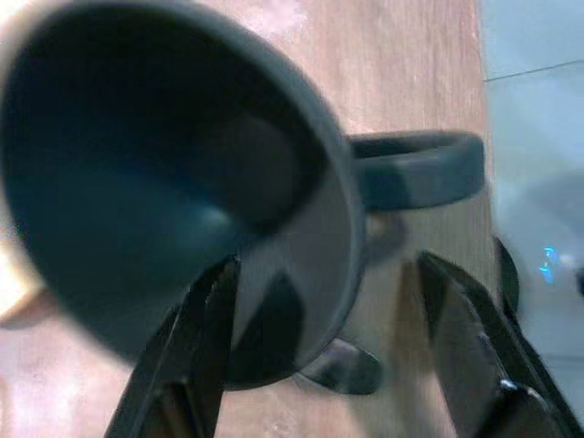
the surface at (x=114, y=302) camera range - 4.1 inches
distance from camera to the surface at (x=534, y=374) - 2.5 inches
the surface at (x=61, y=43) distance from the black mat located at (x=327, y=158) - no black mat in this image
